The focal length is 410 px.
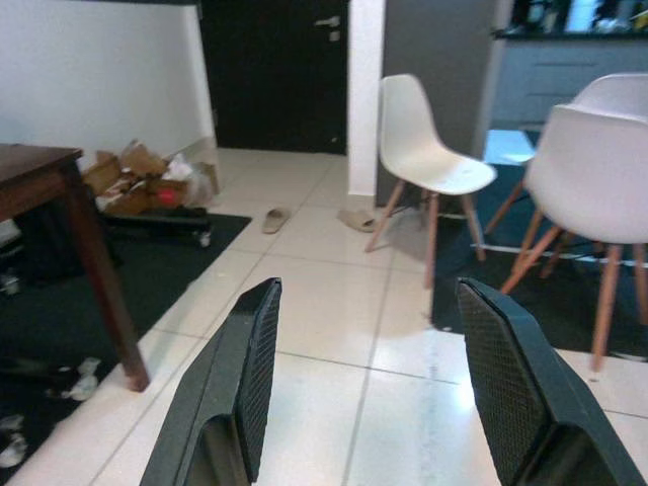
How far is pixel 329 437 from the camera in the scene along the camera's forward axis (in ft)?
2.981

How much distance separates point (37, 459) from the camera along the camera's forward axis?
0.872 m

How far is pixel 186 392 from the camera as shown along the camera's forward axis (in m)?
0.073

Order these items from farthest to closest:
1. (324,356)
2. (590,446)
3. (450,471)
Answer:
(324,356) → (450,471) → (590,446)

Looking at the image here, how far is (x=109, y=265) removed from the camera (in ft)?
2.856

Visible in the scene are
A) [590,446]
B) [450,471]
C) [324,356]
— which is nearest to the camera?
[590,446]

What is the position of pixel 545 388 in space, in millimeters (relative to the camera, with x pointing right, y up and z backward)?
(37, -26, -69)

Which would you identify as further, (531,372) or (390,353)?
(390,353)

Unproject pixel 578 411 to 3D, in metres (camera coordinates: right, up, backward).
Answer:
(0.041, -0.028, -0.066)

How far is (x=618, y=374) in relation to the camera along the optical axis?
105.7 cm

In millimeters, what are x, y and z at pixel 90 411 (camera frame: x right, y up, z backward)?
(-559, -422, -976)

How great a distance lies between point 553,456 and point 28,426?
116.3 centimetres

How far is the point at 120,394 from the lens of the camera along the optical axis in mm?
1019

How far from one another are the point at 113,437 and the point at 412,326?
0.816m

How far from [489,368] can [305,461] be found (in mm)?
904

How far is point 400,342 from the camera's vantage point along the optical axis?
3.817ft

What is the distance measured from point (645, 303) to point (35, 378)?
5.389 ft

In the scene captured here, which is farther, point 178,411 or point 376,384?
point 376,384

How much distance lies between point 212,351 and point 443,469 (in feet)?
3.083

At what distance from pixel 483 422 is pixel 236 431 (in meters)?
0.054

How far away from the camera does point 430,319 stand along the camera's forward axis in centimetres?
123.7

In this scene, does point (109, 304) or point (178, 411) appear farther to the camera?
point (109, 304)

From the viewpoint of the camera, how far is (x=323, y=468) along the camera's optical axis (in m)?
0.853
